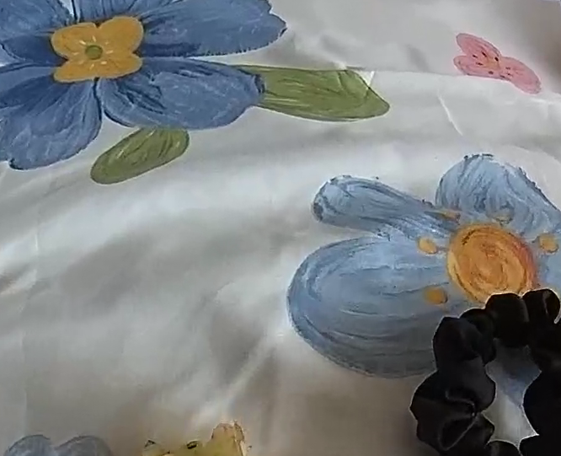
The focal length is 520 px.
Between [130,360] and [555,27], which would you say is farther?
[555,27]

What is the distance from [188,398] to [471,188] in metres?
0.175

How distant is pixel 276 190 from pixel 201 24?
19.7cm

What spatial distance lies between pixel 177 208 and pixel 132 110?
0.380ft

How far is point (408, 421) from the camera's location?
0.151m

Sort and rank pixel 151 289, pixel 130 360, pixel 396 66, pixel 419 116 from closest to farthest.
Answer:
1. pixel 130 360
2. pixel 151 289
3. pixel 419 116
4. pixel 396 66

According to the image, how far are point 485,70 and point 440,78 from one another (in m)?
0.055

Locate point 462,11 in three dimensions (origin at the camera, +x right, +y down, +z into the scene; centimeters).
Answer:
(16.7, -19.7, 41.5)

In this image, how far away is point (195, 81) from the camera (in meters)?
0.339

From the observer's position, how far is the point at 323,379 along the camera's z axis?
0.164 m

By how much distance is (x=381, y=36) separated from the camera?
1.243 ft

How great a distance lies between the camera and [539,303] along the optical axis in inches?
6.61

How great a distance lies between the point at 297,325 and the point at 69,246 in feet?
0.367

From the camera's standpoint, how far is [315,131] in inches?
11.49

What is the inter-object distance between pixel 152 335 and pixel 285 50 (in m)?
0.252

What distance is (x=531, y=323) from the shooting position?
0.530ft

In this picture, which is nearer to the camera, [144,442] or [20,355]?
[144,442]

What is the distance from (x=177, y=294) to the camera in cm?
19.1

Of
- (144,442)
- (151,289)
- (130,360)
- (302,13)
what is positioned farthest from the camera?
(302,13)

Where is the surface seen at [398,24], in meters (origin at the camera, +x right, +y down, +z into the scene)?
(0.100, -0.167, 0.392)

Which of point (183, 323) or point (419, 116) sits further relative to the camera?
point (419, 116)

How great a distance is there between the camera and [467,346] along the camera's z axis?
0.150 m

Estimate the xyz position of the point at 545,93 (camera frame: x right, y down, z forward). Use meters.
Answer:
(0.209, -0.114, 0.361)
